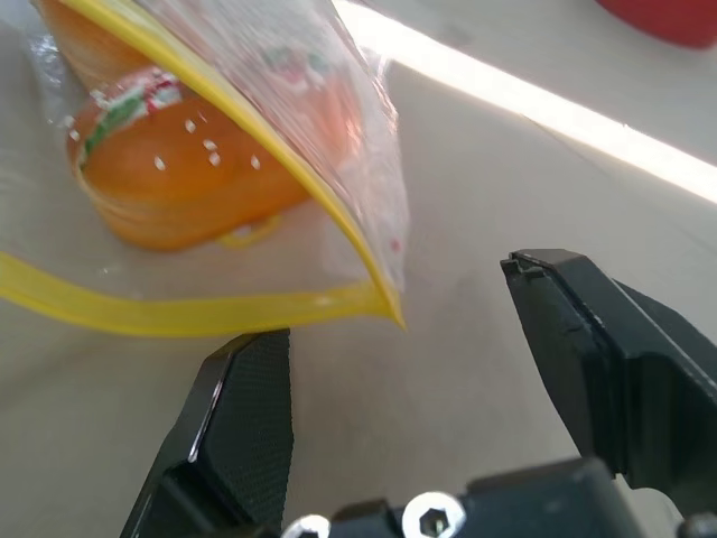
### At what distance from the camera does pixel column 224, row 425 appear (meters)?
It's 0.069 m away.

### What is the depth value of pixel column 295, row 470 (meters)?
It's 0.092 m away.

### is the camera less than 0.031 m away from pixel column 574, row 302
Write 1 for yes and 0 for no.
0

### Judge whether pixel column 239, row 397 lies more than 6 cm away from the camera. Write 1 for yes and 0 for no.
1

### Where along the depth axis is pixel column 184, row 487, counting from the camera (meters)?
Close to 0.062 m.

